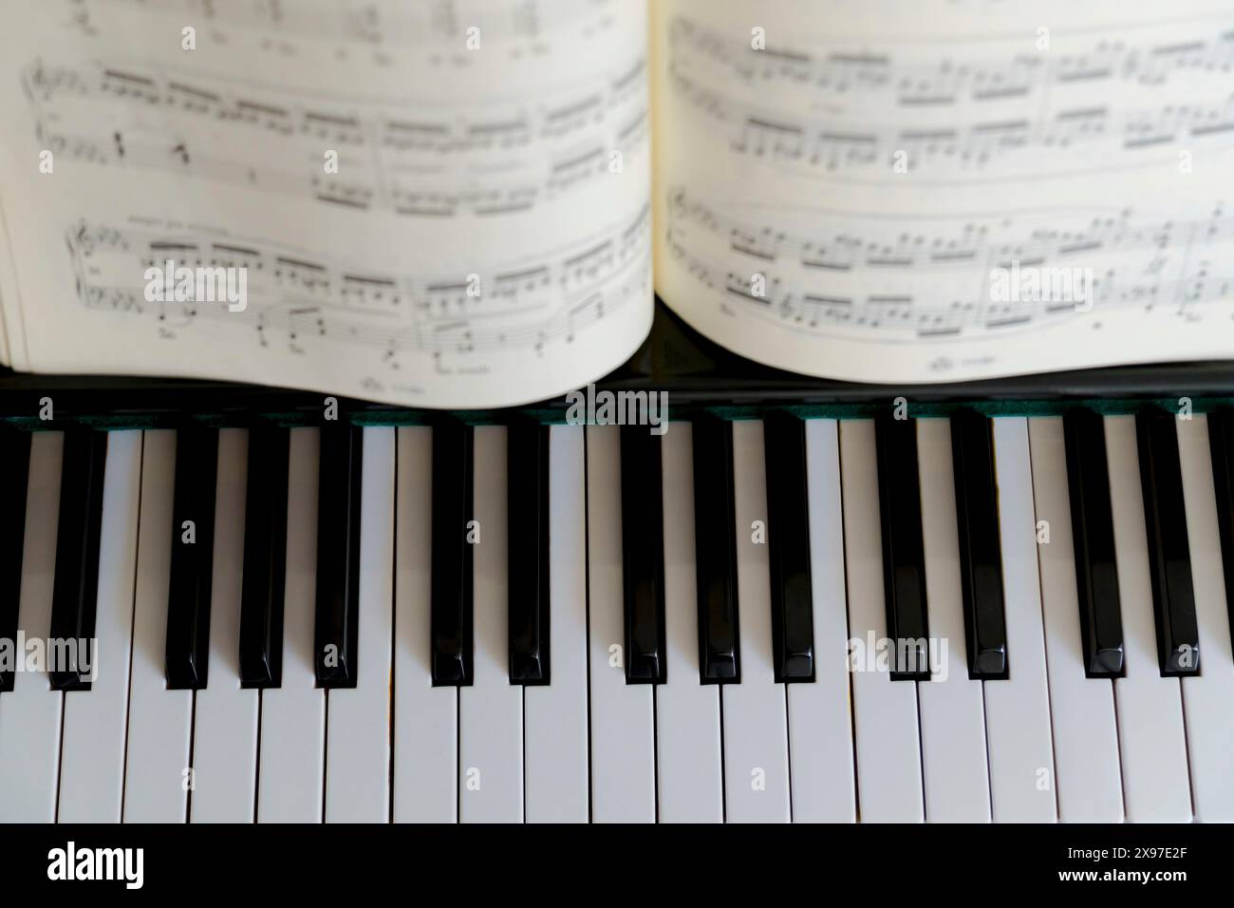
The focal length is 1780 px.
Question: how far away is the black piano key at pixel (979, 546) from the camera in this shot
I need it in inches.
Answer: I'd say 24.6 in.

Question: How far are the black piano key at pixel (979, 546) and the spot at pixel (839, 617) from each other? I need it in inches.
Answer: They're about 2.2 in apart.

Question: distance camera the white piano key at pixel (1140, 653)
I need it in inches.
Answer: 24.7 in or so.

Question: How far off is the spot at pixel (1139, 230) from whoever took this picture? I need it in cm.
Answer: The depth is 56.5 cm.

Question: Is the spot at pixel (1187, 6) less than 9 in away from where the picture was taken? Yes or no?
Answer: No

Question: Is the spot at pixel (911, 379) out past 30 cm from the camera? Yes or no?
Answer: Yes

